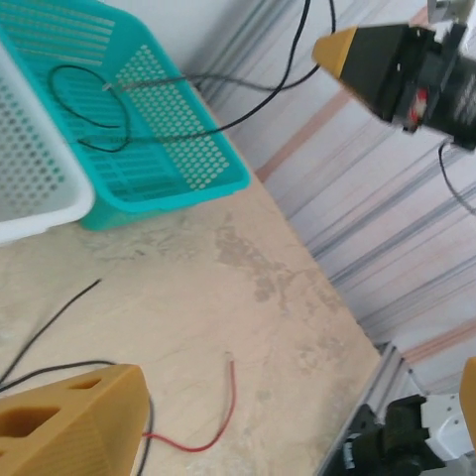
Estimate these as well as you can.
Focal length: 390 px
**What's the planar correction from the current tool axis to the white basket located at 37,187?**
The sideways and vertical offset from the gripper's axis to the white basket located at 37,187 is 26.8 centimeters left and 5.6 centimeters down.

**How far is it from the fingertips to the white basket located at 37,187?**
Around 40.7 centimeters to the white basket located at 37,187.

